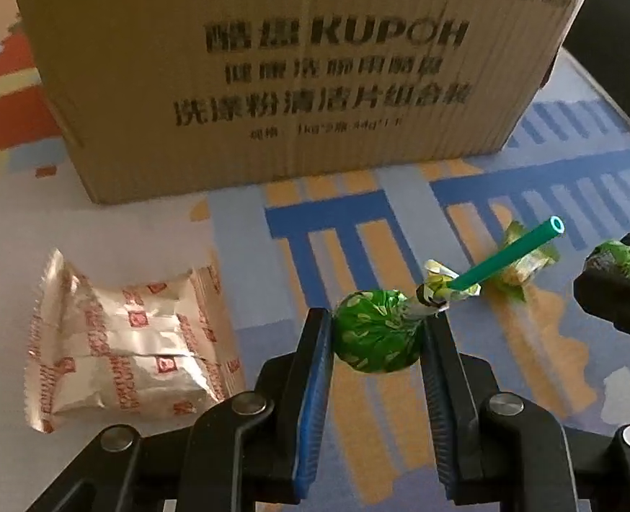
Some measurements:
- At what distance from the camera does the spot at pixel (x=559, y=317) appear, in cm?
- The spot at pixel (x=559, y=317) sits about 18.8 centimetres away.
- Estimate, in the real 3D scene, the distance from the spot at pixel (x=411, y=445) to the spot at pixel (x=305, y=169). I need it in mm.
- About 136 millimetres apart.
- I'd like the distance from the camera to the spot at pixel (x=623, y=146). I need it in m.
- Its depth is about 0.260 metres.
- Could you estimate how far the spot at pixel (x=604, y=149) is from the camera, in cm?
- The spot at pixel (x=604, y=149) sits about 25.7 centimetres away.
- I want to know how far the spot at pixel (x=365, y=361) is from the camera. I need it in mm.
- The depth is 115 millimetres.
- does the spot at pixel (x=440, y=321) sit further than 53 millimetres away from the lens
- Yes
